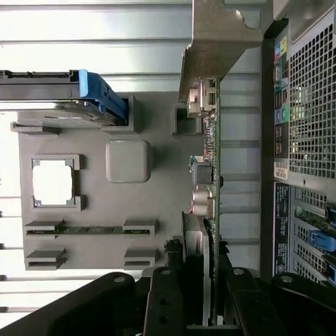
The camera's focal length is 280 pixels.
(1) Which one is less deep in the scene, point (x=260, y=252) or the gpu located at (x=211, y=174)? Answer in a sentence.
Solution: Looking at point (x=260, y=252) and the gpu located at (x=211, y=174), the camera sits closer to the gpu located at (x=211, y=174).
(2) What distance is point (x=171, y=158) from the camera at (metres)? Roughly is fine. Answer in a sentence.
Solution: From the viewpoint of this photo, point (x=171, y=158) is 0.32 m away.
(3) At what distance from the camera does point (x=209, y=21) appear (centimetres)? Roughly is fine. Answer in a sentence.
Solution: Measured from the camera, point (x=209, y=21) is 9 cm away.
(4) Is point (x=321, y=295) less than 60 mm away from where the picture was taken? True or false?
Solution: false
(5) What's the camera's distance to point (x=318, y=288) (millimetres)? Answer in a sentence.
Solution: Point (x=318, y=288) has a depth from the camera of 92 mm.
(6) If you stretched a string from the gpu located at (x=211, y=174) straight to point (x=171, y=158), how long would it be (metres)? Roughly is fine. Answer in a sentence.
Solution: Taking depth into account, the gpu located at (x=211, y=174) and point (x=171, y=158) are 0.19 m apart.
